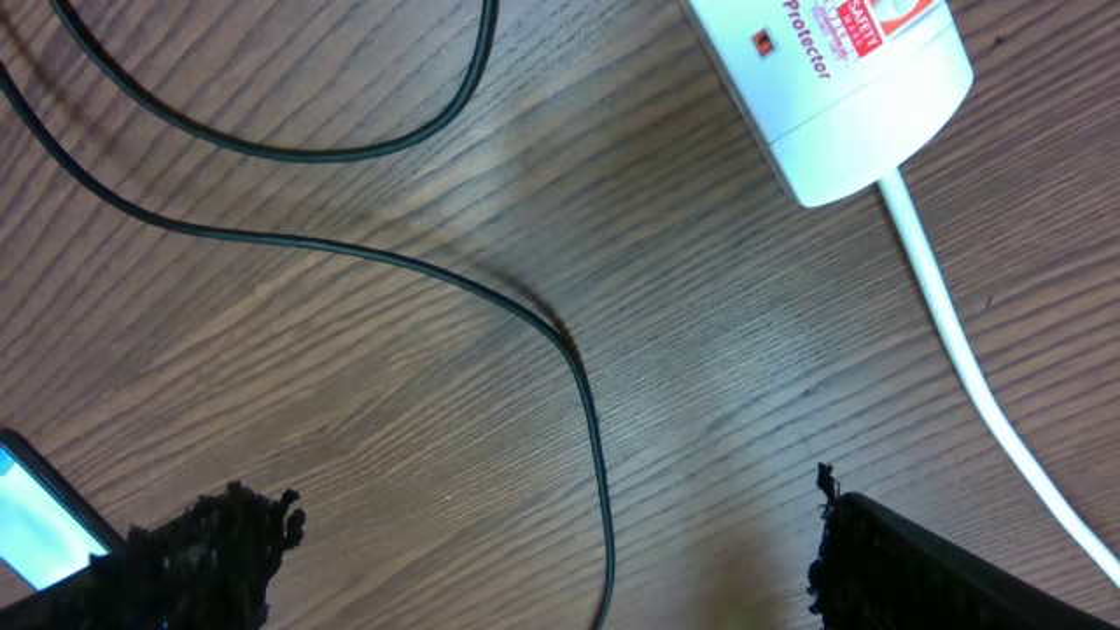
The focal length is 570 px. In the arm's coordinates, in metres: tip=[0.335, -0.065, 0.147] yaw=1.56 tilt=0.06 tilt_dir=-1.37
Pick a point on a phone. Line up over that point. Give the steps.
Phone: at (56, 532)
Spot straight below the gripper: (578, 236)
Gap right in the picture ≈ -0.296 m
Gap up in the picture ≈ -0.183 m
Picture right, in the arm's axes = (cos(yaw), sin(yaw)) = (cos(1.56), sin(1.56)) = (0.011, 1.000)
Picture up, in the arm's axes = (-sin(yaw), cos(yaw)) = (-1.000, 0.011)
Move = gap right × picture right + gap up × picture up = -0.296 × (0.011, 1.000) + (-0.183) × (-1.000, 0.011) = (0.180, -0.298) m
New position = tip + move = (0.335, -0.065) + (0.180, -0.298) = (0.515, -0.363) m
Length of the move = √(0.180² + (-0.298)²) = 0.348 m
Already lined up (within 0.02 m)? 0.348 ≥ 0.02, so no
